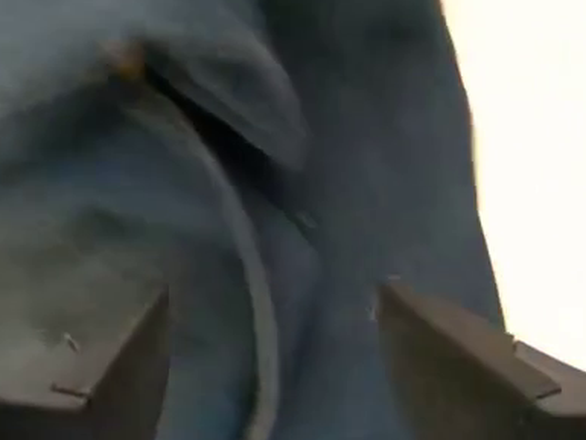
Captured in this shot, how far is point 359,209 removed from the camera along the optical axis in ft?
0.62

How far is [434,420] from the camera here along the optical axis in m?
0.09

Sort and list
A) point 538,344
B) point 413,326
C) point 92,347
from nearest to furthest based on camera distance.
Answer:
point 92,347, point 413,326, point 538,344

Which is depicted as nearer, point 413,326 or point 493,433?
point 493,433

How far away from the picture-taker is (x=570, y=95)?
182 millimetres

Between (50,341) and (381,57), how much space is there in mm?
172

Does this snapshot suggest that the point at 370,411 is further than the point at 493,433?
Yes

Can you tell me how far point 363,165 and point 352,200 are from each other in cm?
1.4

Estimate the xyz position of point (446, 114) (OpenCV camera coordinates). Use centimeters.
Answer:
(5.6, -3.9, 19.0)

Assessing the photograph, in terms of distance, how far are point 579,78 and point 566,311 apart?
81mm

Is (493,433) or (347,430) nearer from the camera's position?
(493,433)

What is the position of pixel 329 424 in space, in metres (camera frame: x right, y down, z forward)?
(0.013, 0.075, 0.184)

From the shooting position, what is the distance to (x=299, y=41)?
0.632 feet

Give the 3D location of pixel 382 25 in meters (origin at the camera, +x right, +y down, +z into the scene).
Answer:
(0.034, -0.075, 0.193)

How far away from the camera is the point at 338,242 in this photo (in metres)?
0.19

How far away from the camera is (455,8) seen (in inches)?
7.56

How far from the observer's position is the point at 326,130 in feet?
0.63

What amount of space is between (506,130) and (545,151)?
0.01 meters

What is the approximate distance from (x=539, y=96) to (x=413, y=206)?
0.06 m

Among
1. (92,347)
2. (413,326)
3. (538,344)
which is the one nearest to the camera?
(92,347)

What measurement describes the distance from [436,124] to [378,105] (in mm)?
22

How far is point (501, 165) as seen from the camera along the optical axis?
0.18 meters

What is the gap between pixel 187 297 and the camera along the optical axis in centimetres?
18.3
